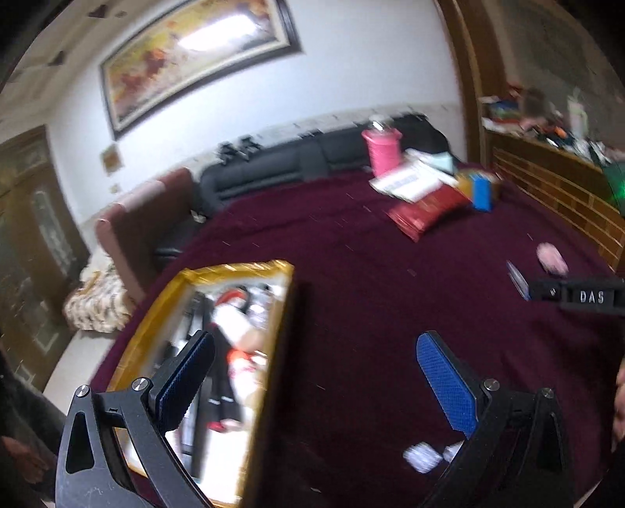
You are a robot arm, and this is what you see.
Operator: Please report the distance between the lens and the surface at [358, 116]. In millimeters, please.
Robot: 1481 millimeters or so.
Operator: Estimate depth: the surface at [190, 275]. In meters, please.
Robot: Its depth is about 0.344 meters.
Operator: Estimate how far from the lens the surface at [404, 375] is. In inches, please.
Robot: Looks like 7.5 inches.
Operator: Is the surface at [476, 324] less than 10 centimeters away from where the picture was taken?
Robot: Nope
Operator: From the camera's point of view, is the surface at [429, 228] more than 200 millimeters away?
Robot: Yep
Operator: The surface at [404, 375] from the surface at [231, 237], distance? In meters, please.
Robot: Around 0.473 meters, point to point.
